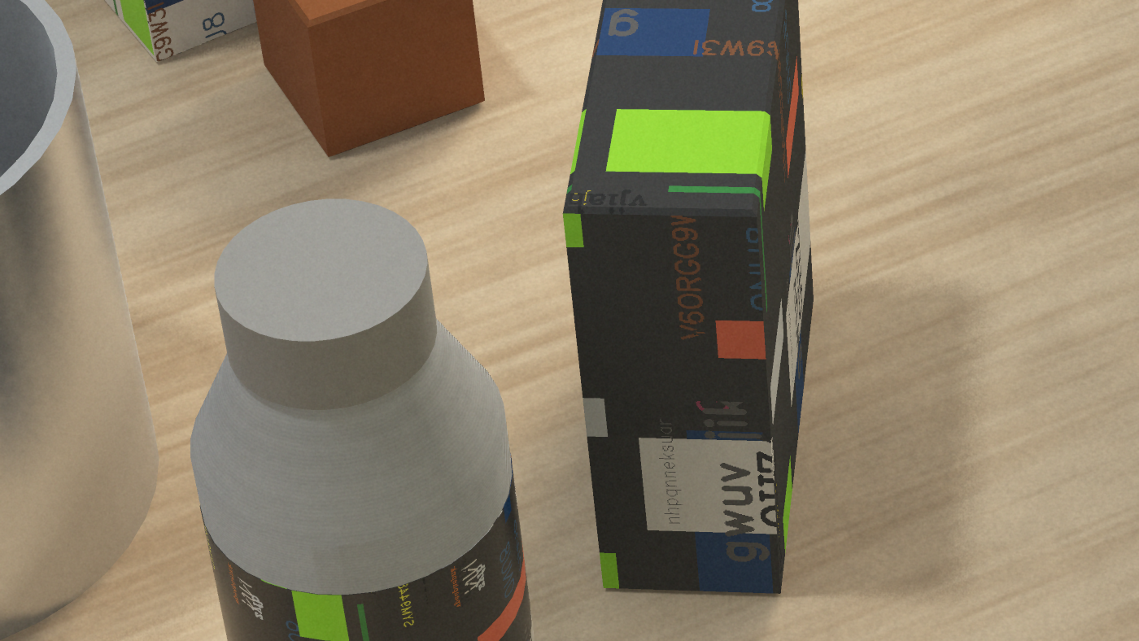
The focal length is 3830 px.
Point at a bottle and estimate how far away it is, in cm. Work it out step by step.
Pixel: (352, 444)
Endpoints: (190, 450), (503, 410)
Span in pixels = sqrt((503 - 190)^2 + (450 - 410)^2) = 316 px
Actual span: about 4.5 cm
Distance from the camera = focal length * actual span / span in pixels = 3830 * 4.5 / 316 = 54.5 cm
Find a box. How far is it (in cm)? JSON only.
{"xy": [691, 289], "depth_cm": 57.9}
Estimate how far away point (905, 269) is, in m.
0.679
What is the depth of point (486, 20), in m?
0.742
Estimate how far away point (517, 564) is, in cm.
56.8
